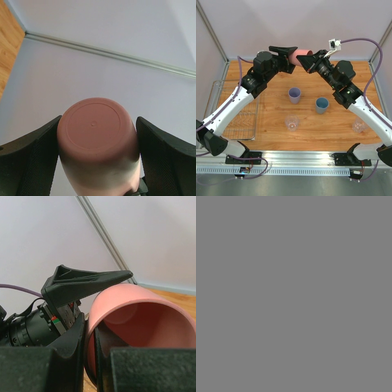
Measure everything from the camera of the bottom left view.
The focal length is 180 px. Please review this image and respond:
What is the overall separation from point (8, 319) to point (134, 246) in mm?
663

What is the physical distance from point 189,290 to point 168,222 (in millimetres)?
304

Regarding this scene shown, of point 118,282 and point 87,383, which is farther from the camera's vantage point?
point 87,383

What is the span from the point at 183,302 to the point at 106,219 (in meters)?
0.474

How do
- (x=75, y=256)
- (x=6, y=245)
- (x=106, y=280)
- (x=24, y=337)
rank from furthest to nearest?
(x=75, y=256) > (x=6, y=245) > (x=24, y=337) > (x=106, y=280)

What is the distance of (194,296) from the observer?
690 mm

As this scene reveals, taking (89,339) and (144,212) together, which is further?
(144,212)

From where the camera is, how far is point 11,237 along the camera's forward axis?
0.633 m

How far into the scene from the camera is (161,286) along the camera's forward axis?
84.0cm

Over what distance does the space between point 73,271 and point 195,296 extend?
0.624 meters

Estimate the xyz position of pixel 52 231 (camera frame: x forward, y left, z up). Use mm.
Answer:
(716, 188, 256)

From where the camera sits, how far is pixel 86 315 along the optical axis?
86.3 cm

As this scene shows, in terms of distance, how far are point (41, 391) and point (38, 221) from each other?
749 mm

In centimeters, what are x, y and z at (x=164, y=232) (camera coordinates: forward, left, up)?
(61.7, -22.9, 21.3)

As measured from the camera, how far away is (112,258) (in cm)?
90.5

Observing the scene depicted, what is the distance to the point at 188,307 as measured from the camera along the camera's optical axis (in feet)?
2.200

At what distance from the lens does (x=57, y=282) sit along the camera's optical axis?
0.176m

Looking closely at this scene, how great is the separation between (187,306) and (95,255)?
45.7 cm

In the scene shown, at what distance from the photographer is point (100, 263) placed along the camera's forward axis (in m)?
0.870

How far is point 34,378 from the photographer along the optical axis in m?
0.030

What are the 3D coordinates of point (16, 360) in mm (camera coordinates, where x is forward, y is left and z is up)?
(32, 15, -12)

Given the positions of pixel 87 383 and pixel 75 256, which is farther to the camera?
pixel 75 256

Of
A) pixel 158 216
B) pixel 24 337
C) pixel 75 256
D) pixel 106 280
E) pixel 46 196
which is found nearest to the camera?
pixel 106 280
